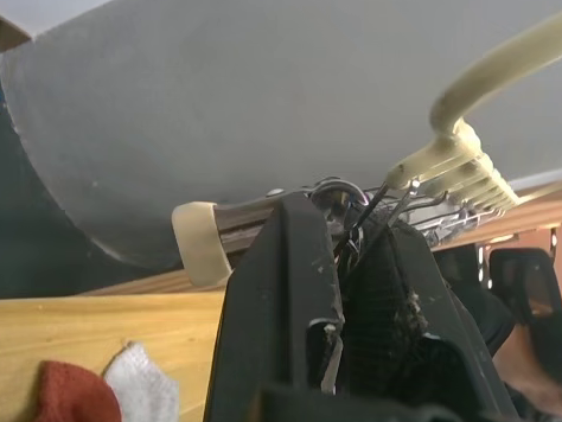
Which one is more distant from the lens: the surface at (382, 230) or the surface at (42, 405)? the surface at (42, 405)
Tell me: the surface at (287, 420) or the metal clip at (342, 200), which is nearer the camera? the surface at (287, 420)
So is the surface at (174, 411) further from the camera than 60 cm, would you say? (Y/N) N
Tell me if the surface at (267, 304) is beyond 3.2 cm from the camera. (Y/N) Y
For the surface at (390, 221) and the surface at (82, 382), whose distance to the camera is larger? the surface at (82, 382)
